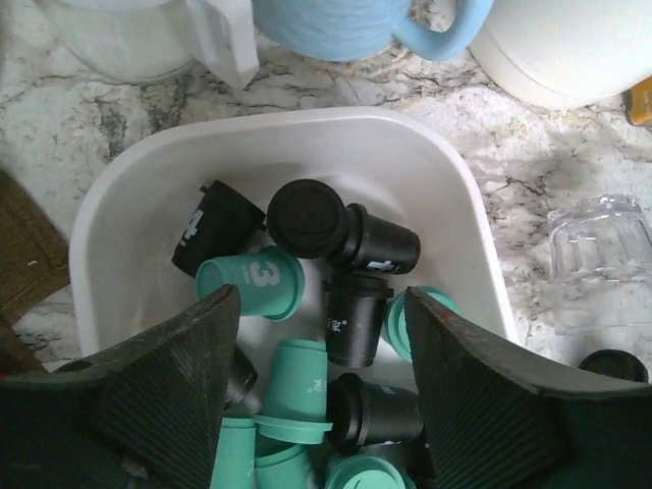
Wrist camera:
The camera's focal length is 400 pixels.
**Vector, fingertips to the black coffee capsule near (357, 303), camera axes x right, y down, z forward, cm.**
2.1, 0.9, 3.6

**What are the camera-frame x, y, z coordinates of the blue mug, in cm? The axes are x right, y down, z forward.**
0.9, -11.1, 20.5

